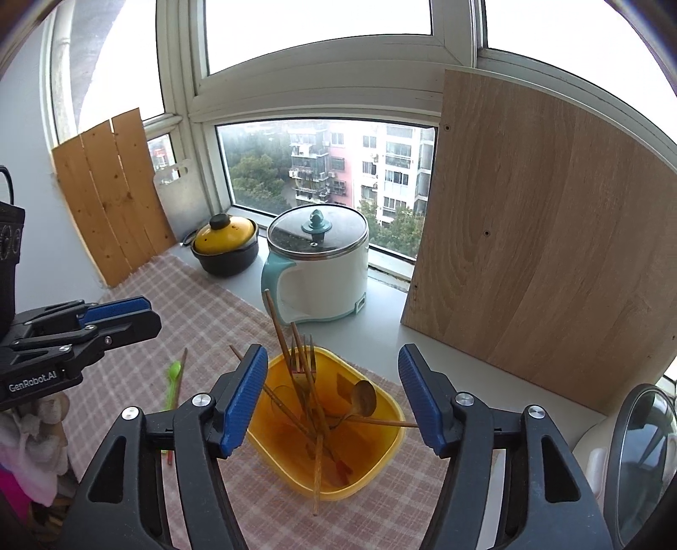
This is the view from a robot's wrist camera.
[INFO] farther of the checked cloth @ (x=203, y=322) and the spot at (x=470, y=193): checked cloth @ (x=203, y=322)
[INFO] foreground pick, the wooden board @ (x=546, y=254) vs the spot at (x=198, y=419): spot at (x=198, y=419)
[INFO] how much farther the yellow-lidded clay pot @ (x=227, y=246) is than the fork @ (x=301, y=376) (cm): 27
[INFO] z offset the green spoon @ (x=174, y=381) from the wooden spoon @ (x=364, y=398) (cm): 13
[INFO] closest between the spot at (x=496, y=209) and the spot at (x=163, y=377): spot at (x=496, y=209)
[INFO] the green spoon @ (x=174, y=381)–the wooden spoon @ (x=364, y=398) distance (cm): 33
[INFO] measured depth of the spot at (x=276, y=241) (cm): 39
[INFO] point-to-point distance the wooden board @ (x=546, y=254)–the fork @ (x=301, y=376) (cm): 33
